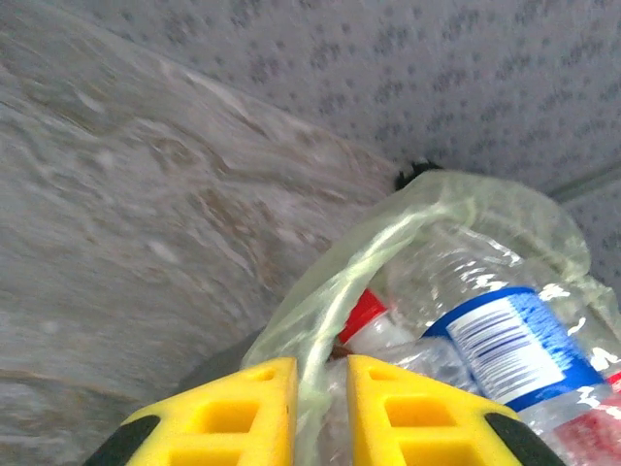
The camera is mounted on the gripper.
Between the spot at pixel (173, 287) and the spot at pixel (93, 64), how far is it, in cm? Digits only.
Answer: 26.9
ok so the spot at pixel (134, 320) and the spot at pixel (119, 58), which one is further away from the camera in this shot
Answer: spot at pixel (119, 58)
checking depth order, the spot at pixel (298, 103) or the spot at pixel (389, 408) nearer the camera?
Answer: spot at pixel (389, 408)
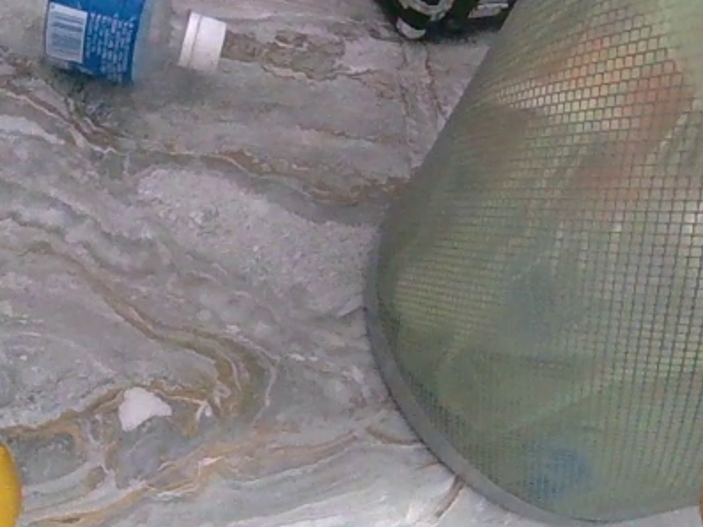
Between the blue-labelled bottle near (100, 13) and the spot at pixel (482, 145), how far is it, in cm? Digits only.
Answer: 20.7
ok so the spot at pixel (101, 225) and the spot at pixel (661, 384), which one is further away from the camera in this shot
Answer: spot at pixel (101, 225)
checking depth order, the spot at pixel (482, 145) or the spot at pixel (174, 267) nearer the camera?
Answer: spot at pixel (482, 145)
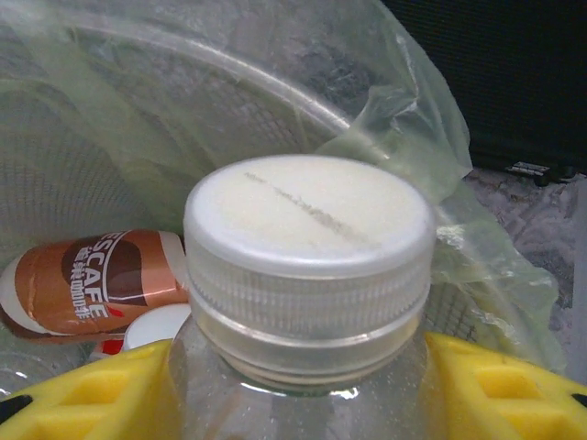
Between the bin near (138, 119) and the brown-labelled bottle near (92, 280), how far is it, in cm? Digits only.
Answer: 9.2
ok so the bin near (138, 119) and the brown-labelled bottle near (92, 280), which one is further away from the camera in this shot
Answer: brown-labelled bottle
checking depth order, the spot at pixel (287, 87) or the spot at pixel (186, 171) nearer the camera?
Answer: spot at pixel (287, 87)
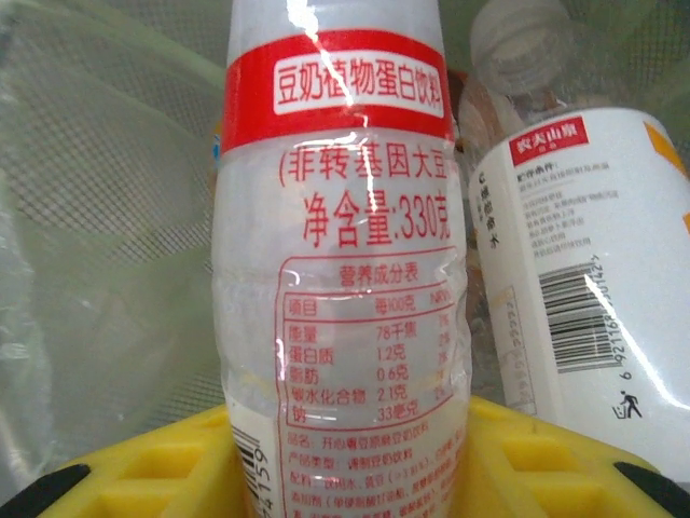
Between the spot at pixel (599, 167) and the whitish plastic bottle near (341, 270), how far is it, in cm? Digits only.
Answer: 9.7
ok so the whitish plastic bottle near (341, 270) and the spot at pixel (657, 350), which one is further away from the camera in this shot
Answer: spot at pixel (657, 350)
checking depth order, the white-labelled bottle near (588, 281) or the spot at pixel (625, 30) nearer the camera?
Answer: white-labelled bottle near (588, 281)
